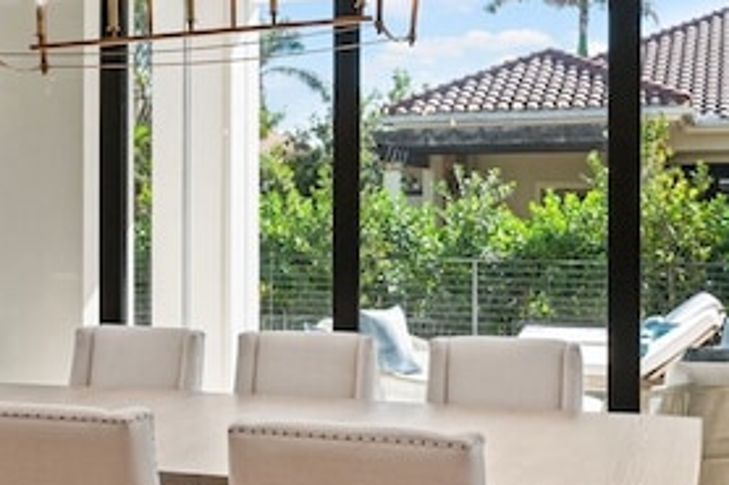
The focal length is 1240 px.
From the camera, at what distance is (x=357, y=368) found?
3645 millimetres

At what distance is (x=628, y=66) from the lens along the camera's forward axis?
4375 mm

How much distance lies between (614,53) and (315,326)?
150 centimetres

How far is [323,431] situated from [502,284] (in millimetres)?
2607

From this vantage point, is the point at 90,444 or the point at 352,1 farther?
the point at 352,1

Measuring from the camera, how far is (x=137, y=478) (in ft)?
7.05

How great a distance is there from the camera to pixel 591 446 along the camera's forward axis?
276 centimetres

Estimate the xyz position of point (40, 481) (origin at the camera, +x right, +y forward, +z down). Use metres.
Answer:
(-0.57, 2.16, 0.42)

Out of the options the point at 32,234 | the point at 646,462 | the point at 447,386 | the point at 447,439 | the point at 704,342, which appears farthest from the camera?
the point at 32,234

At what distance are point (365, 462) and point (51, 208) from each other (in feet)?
11.6

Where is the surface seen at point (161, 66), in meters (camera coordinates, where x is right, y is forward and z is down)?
(-0.83, 5.01, -0.72)

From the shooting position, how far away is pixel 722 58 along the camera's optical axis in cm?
432

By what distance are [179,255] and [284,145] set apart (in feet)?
2.19

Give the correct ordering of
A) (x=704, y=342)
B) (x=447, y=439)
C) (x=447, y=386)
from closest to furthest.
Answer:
(x=447, y=439) < (x=447, y=386) < (x=704, y=342)

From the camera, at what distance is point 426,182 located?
4639 mm

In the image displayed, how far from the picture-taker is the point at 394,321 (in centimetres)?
467

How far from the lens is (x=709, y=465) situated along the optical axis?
167 inches

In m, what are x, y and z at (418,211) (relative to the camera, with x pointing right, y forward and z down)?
(0.20, 4.65, -0.12)

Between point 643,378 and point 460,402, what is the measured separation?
1.12m

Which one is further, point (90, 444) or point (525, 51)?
point (525, 51)

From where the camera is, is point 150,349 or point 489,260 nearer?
point 150,349

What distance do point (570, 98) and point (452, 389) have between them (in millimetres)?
1411

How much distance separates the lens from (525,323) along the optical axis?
452cm
